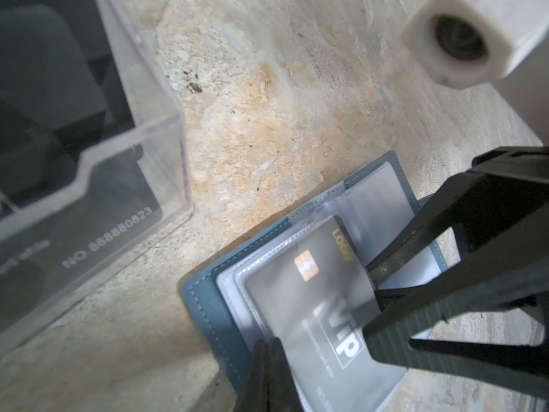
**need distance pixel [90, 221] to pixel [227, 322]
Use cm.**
~5.8 centimetres.

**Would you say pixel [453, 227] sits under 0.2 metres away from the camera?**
Yes.

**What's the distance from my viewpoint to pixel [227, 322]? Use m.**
~0.089 metres.

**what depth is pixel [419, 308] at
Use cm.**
~8.1 centimetres.

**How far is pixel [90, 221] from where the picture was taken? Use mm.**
~63 millimetres.

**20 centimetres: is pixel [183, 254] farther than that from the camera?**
No.

